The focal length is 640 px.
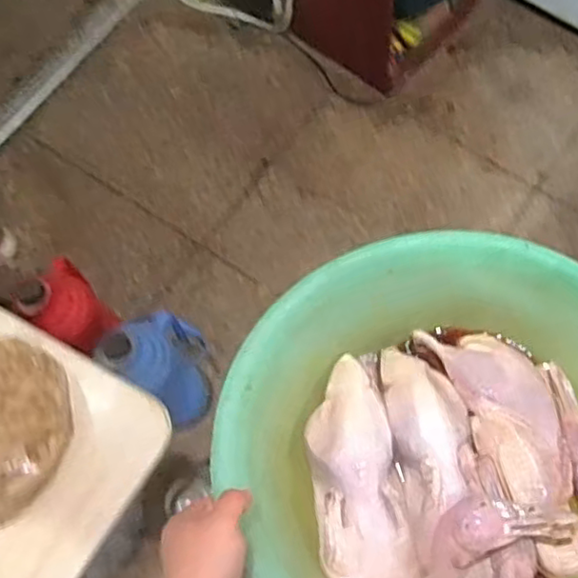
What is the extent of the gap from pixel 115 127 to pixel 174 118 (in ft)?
0.527

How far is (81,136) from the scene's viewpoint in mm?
1893

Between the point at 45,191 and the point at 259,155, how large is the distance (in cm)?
56.8

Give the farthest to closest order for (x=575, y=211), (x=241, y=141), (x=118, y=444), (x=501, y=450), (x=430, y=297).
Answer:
(x=241, y=141) > (x=575, y=211) > (x=118, y=444) > (x=430, y=297) > (x=501, y=450)

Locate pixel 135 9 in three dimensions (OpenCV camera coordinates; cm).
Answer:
(-40.5, -75.9, 201.0)

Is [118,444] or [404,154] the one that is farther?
[404,154]

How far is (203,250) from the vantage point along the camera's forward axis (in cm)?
167.4

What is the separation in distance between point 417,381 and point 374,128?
4.088ft

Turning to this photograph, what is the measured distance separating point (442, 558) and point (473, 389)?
0.174m

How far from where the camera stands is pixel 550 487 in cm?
54.7

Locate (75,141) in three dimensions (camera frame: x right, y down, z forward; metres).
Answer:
(-0.548, -0.370, 1.886)

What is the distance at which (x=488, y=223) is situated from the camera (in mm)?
1641

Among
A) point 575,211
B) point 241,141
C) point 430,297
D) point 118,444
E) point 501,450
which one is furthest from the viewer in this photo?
point 241,141

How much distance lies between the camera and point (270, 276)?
164.7 centimetres

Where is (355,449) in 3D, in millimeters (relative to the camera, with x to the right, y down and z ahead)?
(68, 161, 609)

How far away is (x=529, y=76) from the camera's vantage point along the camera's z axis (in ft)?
5.872

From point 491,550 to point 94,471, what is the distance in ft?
2.110

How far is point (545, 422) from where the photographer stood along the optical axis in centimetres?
59.8

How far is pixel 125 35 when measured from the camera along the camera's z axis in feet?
6.517

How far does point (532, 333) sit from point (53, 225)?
142.2 centimetres

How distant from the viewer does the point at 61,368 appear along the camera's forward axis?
3.330 feet

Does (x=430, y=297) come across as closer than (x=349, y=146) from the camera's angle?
Yes

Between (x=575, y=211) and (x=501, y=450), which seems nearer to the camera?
(x=501, y=450)
